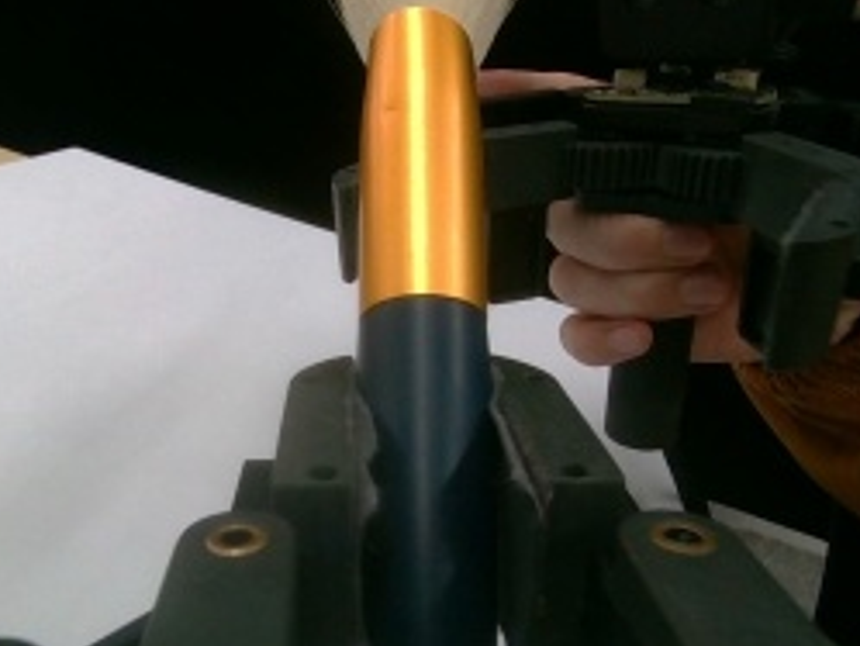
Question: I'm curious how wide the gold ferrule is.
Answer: 1.5 centimetres

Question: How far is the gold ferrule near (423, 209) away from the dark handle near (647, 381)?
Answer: 17.8 centimetres

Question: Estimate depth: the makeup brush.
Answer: 7.5 centimetres

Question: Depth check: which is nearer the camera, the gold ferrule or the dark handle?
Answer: the gold ferrule

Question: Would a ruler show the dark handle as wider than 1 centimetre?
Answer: yes

